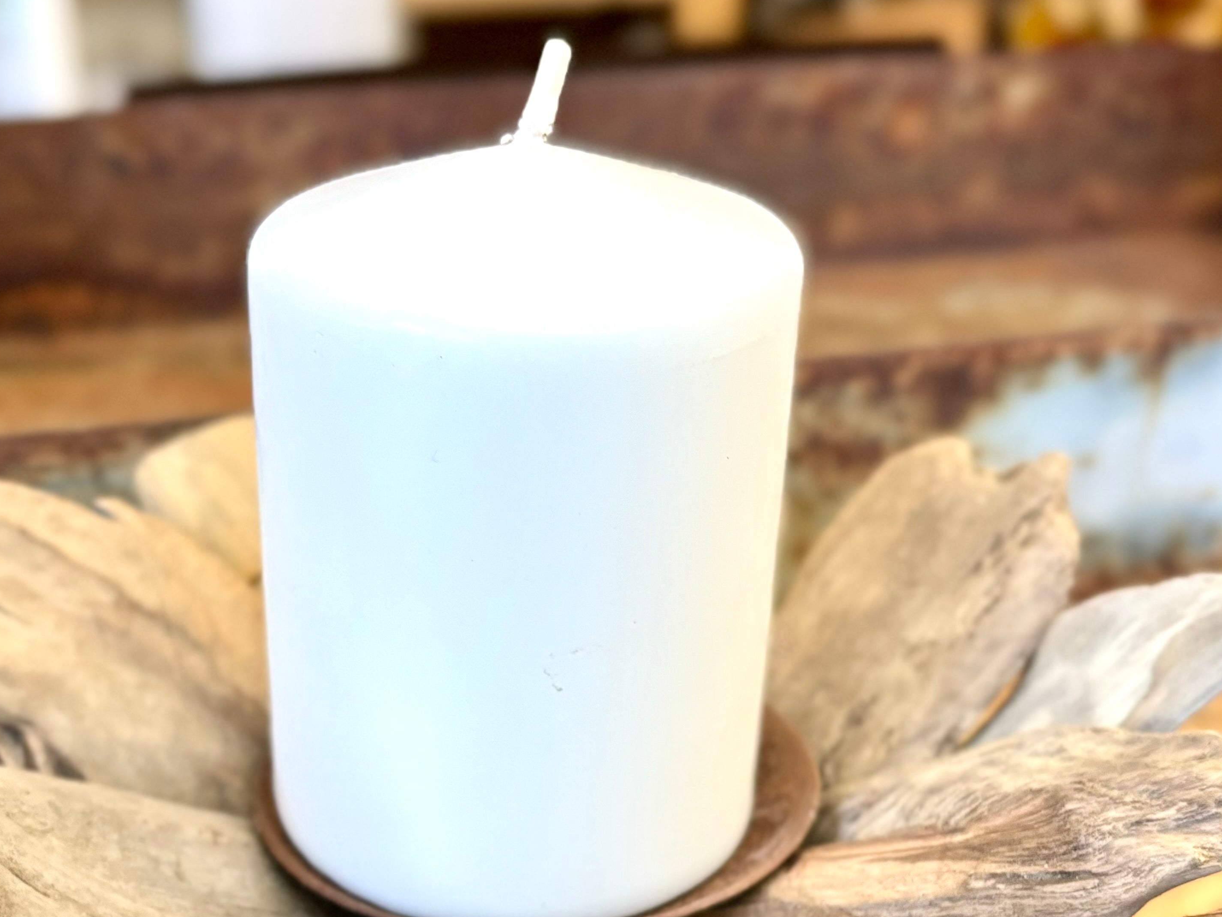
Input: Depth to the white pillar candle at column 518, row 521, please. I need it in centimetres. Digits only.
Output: 29.3
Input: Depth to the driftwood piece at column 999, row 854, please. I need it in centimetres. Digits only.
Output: 29.8
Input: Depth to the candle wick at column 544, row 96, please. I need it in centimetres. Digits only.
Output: 30.5
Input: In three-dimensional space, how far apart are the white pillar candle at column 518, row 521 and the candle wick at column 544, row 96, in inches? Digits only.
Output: 2.2
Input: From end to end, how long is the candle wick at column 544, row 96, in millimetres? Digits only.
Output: 14
